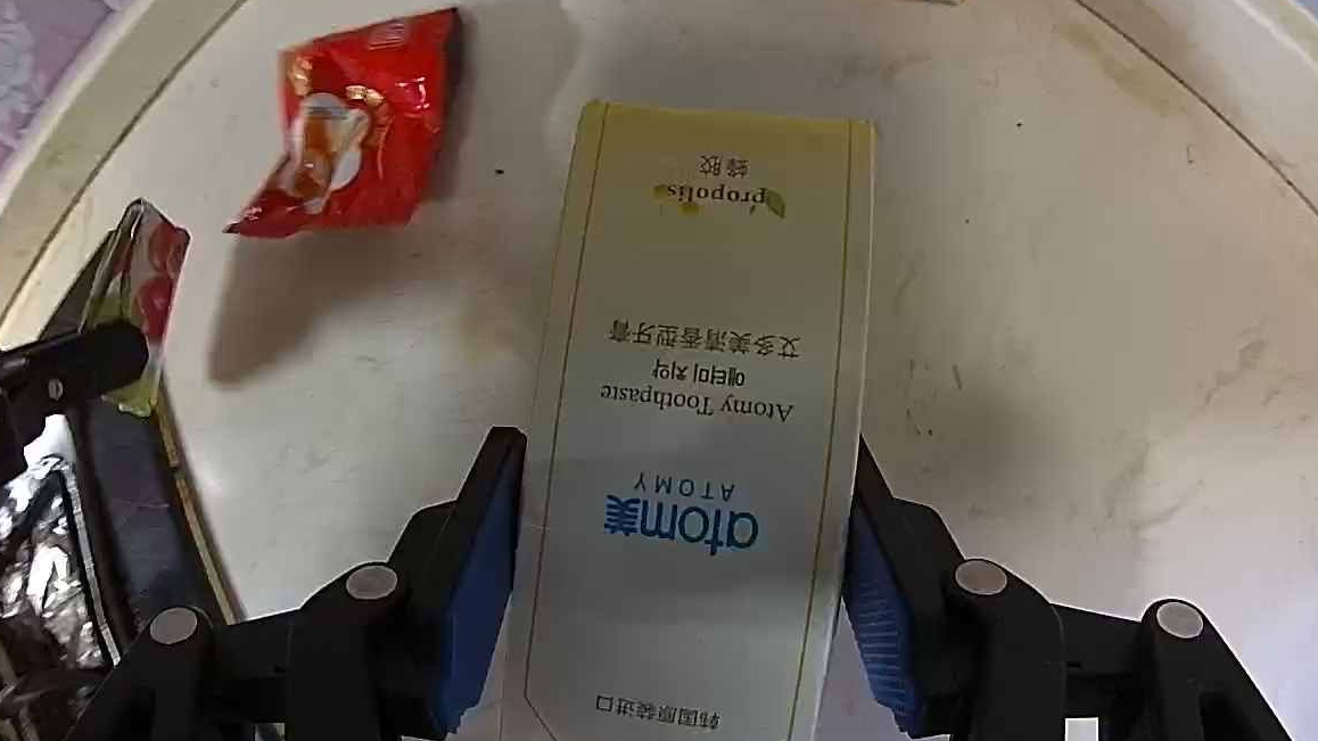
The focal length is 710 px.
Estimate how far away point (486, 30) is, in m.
0.183
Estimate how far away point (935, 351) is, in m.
0.124
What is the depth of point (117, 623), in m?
0.146
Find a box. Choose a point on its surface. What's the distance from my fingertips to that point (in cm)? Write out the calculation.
Where the fingertips would meet: pixel (675, 466), depth: about 12.9 cm
Box: pixel (707, 320), depth: about 9.2 cm
Ahead = object depth - fingertip depth = 9.2 - 12.9 = -3.7 cm
Right of the fingertips: about 0.4 cm
Down from the fingertips: about -3.0 cm
Straight-line distance = sqrt(ahead^2 + right^2 + down^2) = sqrt((-3.7)^2 + 0.4^2 + (-3.0)^2) = 4.8 cm
